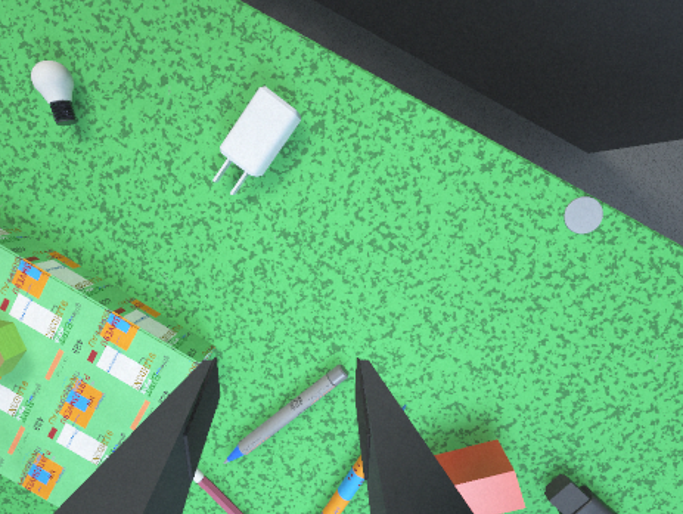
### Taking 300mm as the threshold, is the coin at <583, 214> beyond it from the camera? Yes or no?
no

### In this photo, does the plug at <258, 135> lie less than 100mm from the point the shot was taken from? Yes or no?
no

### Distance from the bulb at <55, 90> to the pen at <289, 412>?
approximately 240mm

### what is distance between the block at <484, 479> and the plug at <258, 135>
approximately 240mm

